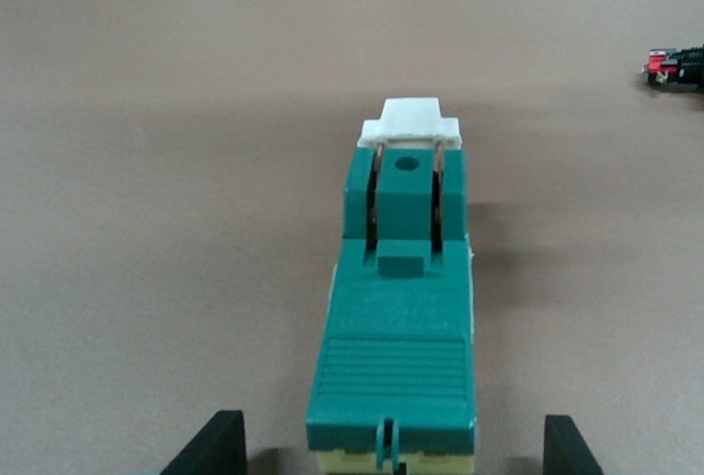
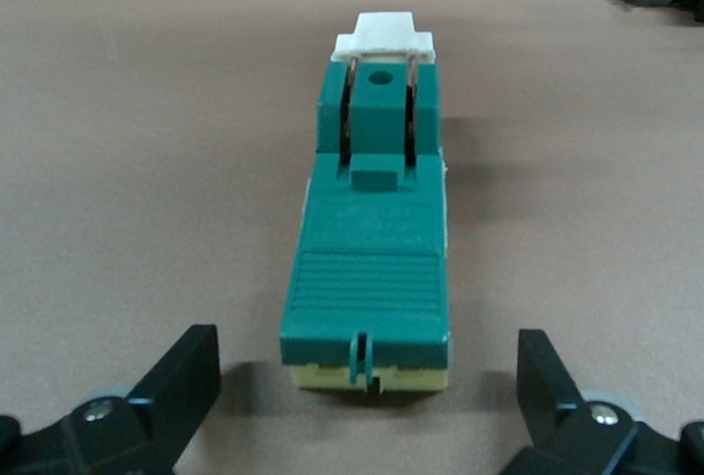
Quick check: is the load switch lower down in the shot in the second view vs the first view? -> no
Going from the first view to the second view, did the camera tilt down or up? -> down
